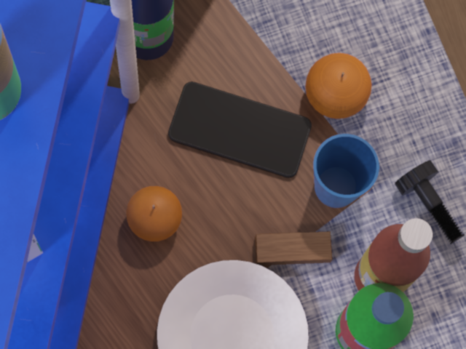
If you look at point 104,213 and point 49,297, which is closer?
point 49,297

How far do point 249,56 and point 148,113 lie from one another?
0.442 feet

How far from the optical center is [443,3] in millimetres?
2333

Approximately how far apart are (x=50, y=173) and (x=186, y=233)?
0.30m

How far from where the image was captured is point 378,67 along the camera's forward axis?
1561 millimetres

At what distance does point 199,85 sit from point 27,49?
550 millimetres

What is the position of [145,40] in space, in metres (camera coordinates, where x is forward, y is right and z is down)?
(1.488, -0.096, -0.148)

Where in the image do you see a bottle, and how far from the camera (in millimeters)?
(375, 318), 1336 millimeters

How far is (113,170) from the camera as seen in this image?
1508mm

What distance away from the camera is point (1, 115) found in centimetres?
97.5

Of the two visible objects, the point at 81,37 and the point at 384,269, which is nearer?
the point at 81,37

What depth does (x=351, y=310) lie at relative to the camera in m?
1.37

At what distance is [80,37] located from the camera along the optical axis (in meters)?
1.27

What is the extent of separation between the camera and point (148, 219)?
1.45 meters

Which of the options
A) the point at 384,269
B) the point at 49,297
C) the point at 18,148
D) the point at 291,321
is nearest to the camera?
the point at 18,148

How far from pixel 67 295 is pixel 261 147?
0.27 m

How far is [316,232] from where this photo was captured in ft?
4.89

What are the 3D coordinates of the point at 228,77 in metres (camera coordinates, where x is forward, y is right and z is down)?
(1.551, -0.005, -0.111)
